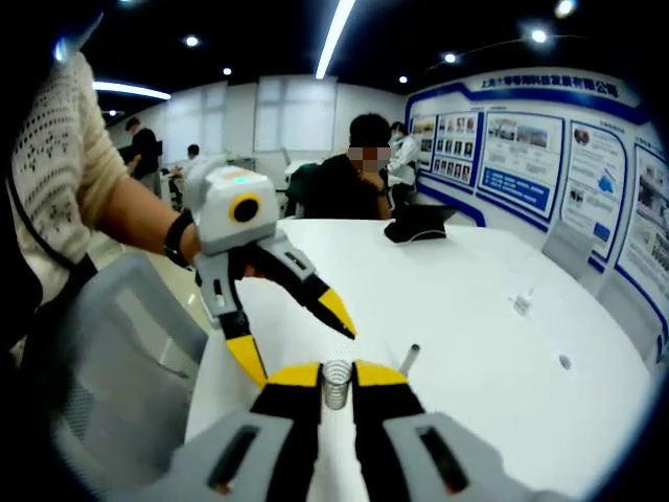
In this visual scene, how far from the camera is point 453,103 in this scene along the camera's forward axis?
2403 millimetres

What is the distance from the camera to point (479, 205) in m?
2.37

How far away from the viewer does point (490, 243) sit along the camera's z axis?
0.70m

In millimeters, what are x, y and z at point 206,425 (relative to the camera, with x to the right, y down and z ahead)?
(-140, 176, 151)

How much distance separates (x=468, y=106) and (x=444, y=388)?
3409mm

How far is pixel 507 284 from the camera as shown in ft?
1.45

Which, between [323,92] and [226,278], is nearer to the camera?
[226,278]

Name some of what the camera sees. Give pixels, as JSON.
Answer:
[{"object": "spring", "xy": [335, 384]}]

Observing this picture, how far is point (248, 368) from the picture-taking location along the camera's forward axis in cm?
12.9

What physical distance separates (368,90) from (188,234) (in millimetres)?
4950

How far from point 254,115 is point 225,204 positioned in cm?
467.6

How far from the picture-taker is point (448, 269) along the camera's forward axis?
0.49m

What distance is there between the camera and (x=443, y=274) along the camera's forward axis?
0.47m

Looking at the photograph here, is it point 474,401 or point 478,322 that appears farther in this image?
point 478,322

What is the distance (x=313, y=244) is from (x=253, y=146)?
427.3 centimetres

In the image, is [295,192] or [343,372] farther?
[295,192]

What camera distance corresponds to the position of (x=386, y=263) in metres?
0.50

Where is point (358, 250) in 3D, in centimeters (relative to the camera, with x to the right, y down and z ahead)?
(4.8, -2.2, 54.5)
